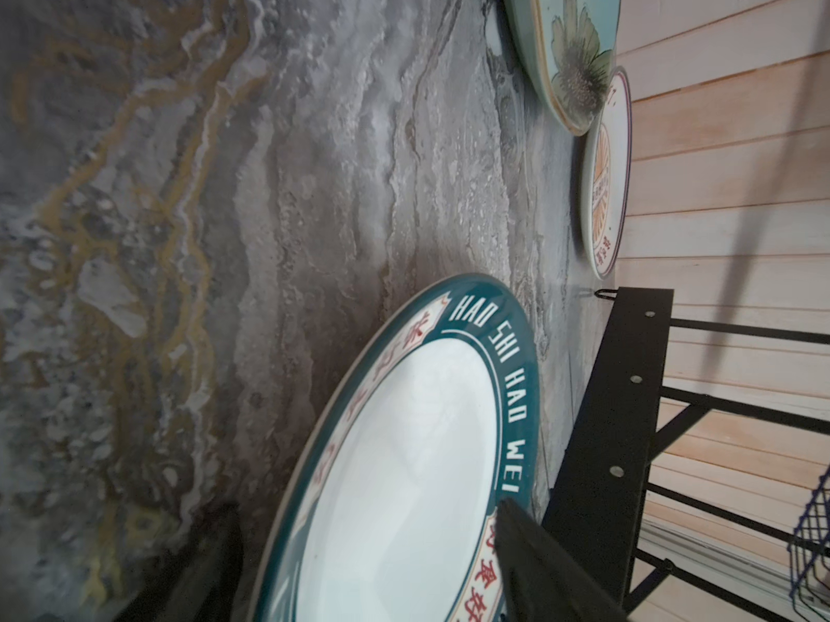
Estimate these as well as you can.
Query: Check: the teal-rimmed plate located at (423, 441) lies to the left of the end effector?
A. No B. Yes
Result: A. No
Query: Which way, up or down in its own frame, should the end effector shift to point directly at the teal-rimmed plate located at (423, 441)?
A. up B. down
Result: B. down
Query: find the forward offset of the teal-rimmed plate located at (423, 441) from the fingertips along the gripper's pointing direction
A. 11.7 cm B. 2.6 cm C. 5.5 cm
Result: C. 5.5 cm
